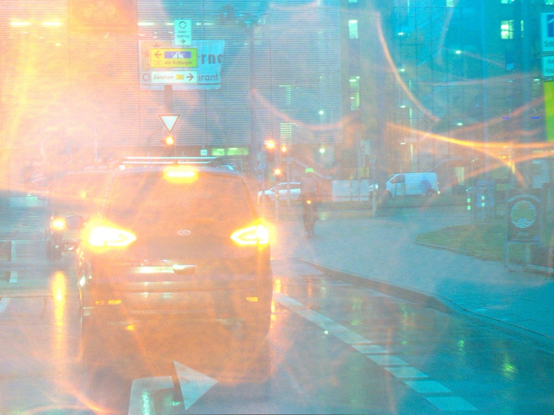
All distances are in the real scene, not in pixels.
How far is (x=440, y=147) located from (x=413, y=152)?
1.33ft

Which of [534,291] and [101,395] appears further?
[534,291]

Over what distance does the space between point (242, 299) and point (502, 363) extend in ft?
24.3

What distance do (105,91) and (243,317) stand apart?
99.1 feet

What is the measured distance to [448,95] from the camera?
56.6ft

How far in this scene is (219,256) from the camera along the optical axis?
1063cm

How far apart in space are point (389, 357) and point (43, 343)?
312cm

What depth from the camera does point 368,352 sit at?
36.3 feet

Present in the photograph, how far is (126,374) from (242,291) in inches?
49.4

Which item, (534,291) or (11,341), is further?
(534,291)

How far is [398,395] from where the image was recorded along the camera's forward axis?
343 inches

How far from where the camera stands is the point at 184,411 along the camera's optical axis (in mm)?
10443

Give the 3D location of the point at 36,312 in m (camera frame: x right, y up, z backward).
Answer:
(-2.13, -0.93, -10.49)

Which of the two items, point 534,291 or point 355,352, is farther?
point 534,291

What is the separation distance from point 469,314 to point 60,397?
834 cm

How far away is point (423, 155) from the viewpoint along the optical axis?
17460mm

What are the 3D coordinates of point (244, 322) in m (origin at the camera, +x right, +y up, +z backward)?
(-0.29, -1.02, -10.65)

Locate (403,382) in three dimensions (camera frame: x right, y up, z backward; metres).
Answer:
(1.00, -1.39, -9.45)

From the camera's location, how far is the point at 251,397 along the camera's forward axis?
10.6 meters

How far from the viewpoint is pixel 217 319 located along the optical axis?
34.7 feet

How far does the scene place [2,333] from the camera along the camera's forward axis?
10.4m
